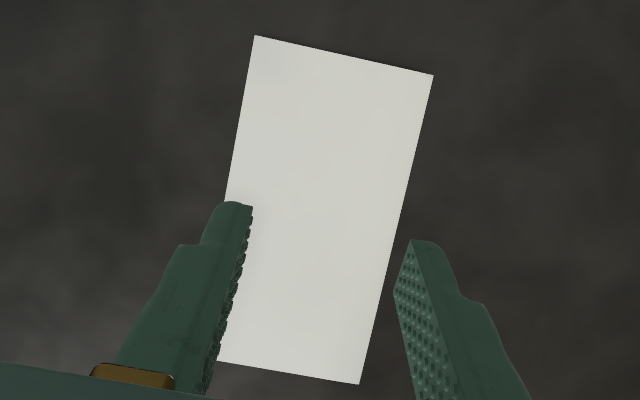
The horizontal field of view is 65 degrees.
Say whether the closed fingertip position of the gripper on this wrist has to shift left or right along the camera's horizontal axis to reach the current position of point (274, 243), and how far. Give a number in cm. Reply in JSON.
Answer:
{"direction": "left", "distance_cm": 2.1}

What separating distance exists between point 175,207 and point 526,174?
14.5 cm

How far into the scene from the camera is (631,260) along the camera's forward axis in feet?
0.707

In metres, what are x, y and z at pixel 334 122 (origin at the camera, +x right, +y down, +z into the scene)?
(0.006, -0.031, 0.199)

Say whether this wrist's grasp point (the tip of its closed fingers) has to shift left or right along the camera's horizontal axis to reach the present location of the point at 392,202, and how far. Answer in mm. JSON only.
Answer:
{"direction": "right", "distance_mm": 28}

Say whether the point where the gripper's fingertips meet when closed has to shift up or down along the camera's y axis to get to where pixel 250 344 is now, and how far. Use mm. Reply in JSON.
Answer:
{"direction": "down", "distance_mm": 46}

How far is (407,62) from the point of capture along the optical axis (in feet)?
0.645

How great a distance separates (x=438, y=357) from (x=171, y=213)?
0.431ft

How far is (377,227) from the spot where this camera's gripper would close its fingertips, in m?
0.059

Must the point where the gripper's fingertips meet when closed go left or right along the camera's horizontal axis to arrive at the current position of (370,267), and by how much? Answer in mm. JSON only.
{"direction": "right", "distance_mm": 20}

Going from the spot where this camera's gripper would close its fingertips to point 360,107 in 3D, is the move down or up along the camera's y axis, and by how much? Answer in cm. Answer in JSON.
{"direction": "up", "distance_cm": 5.2}

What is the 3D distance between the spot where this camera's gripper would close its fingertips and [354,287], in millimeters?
64

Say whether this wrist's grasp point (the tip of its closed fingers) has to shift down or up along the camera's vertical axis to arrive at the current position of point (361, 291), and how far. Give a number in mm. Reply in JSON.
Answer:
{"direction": "down", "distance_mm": 24}

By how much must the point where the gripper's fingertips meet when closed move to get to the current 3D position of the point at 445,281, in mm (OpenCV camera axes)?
(31, 6, -23)

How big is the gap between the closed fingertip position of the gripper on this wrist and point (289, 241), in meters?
0.056

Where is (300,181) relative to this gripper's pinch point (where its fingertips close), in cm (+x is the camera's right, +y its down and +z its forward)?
(-1.0, -2.3, 5.0)

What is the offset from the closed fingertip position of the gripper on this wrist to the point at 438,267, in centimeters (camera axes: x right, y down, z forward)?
(3.0, 0.3, -1.7)

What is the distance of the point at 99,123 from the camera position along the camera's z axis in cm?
19.5

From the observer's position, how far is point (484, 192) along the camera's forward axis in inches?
8.16

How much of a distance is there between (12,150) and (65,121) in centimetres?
2.4
